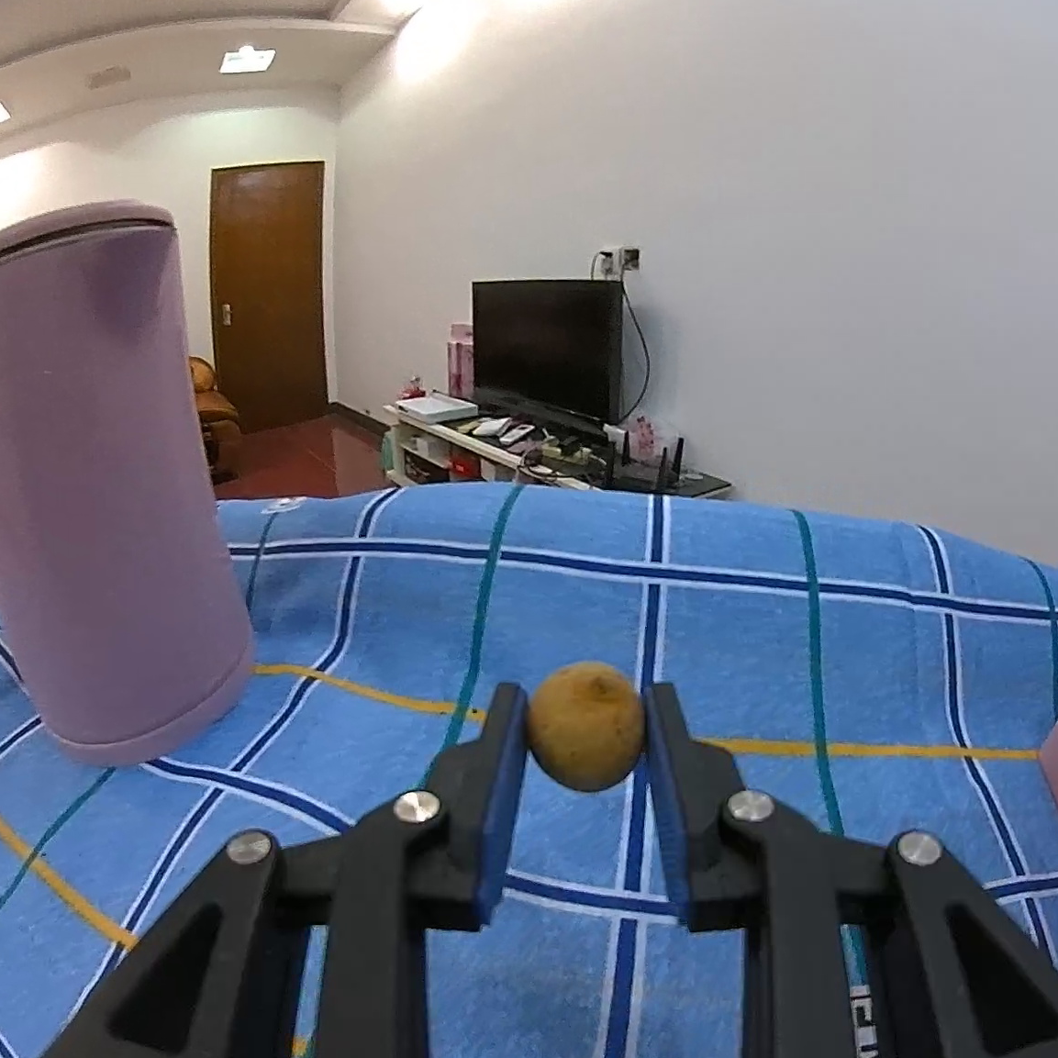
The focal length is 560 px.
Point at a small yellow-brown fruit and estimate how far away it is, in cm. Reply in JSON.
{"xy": [587, 725], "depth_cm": 10.5}
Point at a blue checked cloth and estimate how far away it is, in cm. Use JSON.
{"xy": [394, 605], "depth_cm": 27.0}
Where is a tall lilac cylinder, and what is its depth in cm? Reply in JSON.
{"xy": [133, 592], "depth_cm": 17.3}
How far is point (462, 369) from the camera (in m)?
2.201
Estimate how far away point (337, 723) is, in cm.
21.8
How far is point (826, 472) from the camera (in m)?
1.324
